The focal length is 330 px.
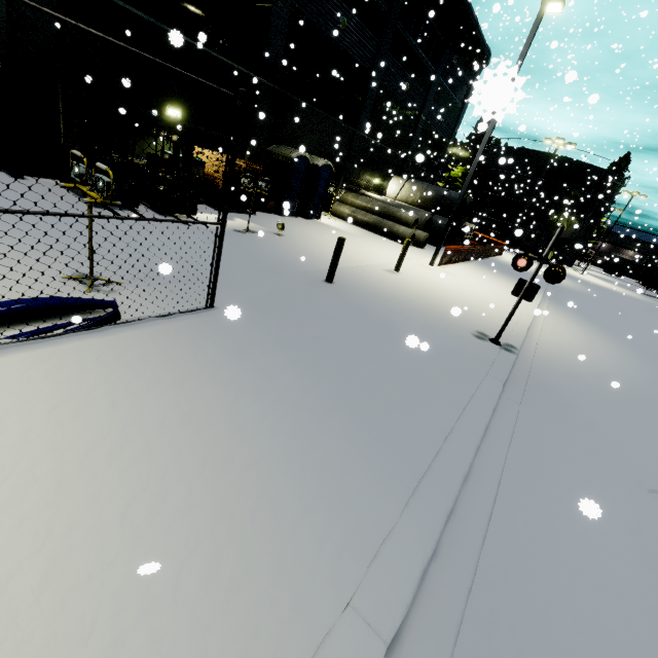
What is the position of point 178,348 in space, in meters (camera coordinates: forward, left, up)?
(4.23, 1.94, -0.24)

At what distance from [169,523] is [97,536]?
0.43m

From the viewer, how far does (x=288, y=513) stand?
2.71 m

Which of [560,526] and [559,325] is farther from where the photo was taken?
[559,325]

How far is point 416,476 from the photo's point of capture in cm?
346

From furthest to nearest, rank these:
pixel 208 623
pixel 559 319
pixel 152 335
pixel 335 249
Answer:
1. pixel 559 319
2. pixel 335 249
3. pixel 152 335
4. pixel 208 623

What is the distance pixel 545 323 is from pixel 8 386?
48.7 ft

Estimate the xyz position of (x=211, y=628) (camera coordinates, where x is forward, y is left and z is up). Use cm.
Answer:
(195, 70, -177)

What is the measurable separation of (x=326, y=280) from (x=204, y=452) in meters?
6.04

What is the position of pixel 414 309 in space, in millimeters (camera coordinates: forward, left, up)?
(8500, -2218, 491)

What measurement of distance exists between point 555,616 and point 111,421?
4291 millimetres

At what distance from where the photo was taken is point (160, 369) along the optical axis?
3770 millimetres

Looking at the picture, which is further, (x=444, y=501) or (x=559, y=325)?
(x=559, y=325)

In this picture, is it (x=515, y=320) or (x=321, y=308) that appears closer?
(x=321, y=308)

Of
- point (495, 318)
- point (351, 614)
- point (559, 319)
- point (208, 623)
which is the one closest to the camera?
point (208, 623)

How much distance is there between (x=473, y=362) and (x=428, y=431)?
9.75 feet

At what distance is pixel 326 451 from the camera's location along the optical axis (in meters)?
3.40

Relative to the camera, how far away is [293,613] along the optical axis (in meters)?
2.14

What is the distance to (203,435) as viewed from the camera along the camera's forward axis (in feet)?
10.3

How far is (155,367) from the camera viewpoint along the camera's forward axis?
378 cm

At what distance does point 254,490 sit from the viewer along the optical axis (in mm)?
2793

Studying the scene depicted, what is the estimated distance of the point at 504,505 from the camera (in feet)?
12.5

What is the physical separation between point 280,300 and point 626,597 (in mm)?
6012
